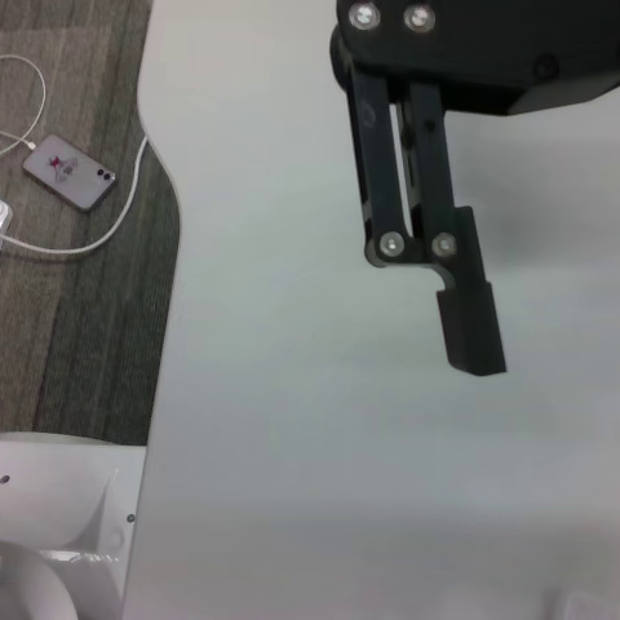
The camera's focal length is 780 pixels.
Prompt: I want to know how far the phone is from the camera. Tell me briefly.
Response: Approximately 1.199 m.

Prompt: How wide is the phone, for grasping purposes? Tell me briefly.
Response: About 0.075 m across.

